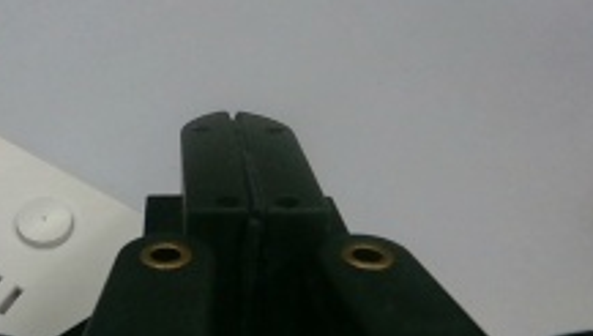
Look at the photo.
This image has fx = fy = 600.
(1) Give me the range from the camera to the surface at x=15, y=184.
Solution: ~15.0 cm
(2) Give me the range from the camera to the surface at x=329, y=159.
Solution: ~22.6 cm
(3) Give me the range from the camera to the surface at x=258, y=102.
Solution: ~23.5 cm
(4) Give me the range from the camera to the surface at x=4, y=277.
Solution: ~13.4 cm
